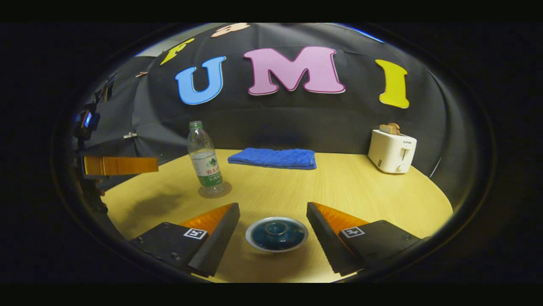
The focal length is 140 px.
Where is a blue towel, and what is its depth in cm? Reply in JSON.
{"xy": [297, 158], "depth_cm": 52.7}
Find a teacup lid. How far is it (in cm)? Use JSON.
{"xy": [276, 235], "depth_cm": 15.2}
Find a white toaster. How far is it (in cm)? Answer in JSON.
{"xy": [385, 157], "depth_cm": 36.2}
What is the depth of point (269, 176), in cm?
44.8
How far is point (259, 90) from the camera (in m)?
0.509
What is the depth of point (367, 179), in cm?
35.6
